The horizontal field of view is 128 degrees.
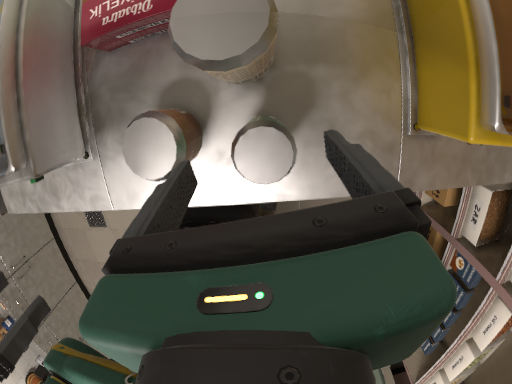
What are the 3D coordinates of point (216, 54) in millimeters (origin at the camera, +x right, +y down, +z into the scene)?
(-29, -99, 144)

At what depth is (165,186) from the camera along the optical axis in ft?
0.48

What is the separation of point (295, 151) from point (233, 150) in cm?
5.8

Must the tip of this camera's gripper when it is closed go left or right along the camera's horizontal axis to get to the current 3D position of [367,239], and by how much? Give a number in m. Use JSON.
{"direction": "right", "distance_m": 0.030}

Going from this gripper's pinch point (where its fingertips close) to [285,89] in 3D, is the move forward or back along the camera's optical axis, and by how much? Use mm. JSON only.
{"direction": "forward", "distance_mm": 103}

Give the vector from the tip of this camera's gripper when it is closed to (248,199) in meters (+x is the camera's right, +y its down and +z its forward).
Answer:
(-0.013, 0.039, 0.165)

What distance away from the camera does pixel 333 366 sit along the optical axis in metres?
0.03

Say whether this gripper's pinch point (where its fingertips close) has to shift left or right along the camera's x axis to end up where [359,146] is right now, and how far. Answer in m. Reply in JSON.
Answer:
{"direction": "right", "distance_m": 0.064}

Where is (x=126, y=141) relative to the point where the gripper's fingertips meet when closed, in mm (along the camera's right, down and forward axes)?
(-150, -30, 47)

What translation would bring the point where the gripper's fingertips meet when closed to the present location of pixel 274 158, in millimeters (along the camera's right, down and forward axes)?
(15, -3, 23)

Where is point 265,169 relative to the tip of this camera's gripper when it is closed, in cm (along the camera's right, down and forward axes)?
(0.7, 0.7, 2.7)

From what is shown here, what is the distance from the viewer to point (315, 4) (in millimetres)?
236

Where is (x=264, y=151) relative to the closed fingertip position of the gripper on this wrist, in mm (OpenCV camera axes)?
(6, -9, 21)

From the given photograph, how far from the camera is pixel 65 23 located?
211 mm

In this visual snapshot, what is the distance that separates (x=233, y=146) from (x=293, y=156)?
5.7 cm

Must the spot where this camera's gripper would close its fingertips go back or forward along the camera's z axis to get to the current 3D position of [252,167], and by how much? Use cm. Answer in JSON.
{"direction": "forward", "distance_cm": 2.7}

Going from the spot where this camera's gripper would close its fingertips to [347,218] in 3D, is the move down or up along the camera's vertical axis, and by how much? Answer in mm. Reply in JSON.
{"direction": "down", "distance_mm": 36}

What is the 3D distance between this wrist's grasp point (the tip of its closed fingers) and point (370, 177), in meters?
0.10

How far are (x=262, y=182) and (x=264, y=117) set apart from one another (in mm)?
82

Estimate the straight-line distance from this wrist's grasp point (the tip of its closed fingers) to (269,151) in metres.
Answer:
0.03
